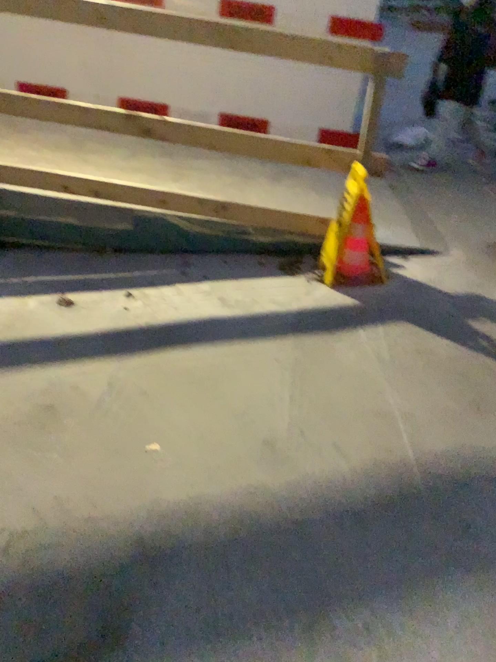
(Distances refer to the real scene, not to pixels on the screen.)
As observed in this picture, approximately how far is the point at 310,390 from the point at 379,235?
1.70 meters

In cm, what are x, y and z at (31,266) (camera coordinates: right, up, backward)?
(-132, 35, -332)

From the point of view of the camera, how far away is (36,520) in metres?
1.72

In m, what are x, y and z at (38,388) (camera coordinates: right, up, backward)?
(-0.88, -0.27, -2.31)

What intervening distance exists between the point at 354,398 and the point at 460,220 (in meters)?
2.34

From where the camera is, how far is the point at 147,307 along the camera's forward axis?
9.37 feet

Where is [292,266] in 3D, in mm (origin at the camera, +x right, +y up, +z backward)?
(272, 347, -3293)

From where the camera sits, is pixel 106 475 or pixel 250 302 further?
pixel 250 302

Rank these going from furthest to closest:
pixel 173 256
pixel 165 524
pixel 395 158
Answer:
pixel 395 158, pixel 173 256, pixel 165 524

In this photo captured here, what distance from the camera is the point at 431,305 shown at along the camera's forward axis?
2844 mm

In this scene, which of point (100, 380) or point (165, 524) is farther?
point (100, 380)

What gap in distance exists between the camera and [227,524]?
1.68 metres

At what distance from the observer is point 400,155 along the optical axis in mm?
4598

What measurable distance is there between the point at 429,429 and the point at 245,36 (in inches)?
84.6

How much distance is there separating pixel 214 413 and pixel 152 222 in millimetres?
1731

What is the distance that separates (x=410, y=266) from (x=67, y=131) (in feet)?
9.33

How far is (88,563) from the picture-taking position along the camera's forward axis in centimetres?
159

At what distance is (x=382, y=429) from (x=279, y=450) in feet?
1.32

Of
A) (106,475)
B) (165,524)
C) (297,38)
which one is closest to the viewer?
(165,524)

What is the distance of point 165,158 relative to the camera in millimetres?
4262

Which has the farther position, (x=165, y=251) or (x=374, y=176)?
(x=374, y=176)

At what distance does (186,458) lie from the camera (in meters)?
1.93

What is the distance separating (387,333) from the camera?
260 cm
